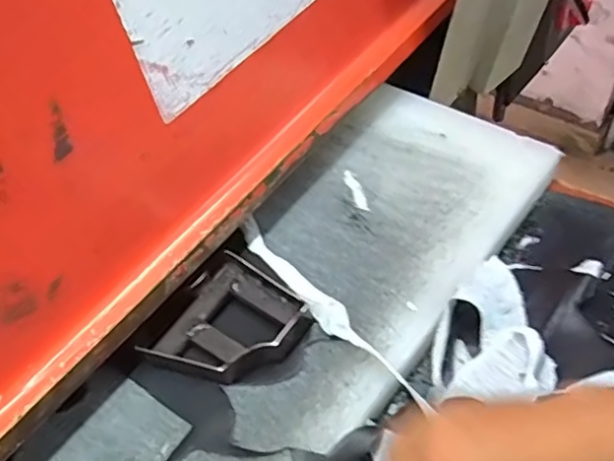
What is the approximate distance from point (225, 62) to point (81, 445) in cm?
32.6

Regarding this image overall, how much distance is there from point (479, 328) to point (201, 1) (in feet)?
1.14

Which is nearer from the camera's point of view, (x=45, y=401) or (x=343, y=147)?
(x=45, y=401)

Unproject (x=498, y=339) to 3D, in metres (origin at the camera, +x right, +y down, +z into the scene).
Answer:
(0.166, 0.095, 0.521)

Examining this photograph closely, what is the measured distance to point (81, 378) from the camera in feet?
1.50

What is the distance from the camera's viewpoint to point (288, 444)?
46.1 cm

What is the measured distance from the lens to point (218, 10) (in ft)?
1.45

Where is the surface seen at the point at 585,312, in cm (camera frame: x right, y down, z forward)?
(24.2, 7.1, 51.9)

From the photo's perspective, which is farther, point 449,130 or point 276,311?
point 449,130

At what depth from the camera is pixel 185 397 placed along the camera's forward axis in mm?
497

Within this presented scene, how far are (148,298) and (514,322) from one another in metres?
0.31

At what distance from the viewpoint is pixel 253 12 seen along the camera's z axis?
1.555 ft

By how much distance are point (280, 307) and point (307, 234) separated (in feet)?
0.33

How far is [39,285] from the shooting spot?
1.385 feet

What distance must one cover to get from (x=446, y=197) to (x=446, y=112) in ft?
0.39

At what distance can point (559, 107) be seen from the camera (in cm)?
197.0

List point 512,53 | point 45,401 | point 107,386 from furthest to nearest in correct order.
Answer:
1. point 512,53
2. point 107,386
3. point 45,401

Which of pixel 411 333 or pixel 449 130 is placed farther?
pixel 449 130

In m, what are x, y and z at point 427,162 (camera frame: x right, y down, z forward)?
(0.127, -0.072, 0.630)

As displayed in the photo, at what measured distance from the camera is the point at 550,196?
24.29 inches

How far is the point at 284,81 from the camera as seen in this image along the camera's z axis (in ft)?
2.26

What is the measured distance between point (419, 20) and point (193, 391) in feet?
1.49

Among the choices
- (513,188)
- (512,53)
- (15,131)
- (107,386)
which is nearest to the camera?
(15,131)
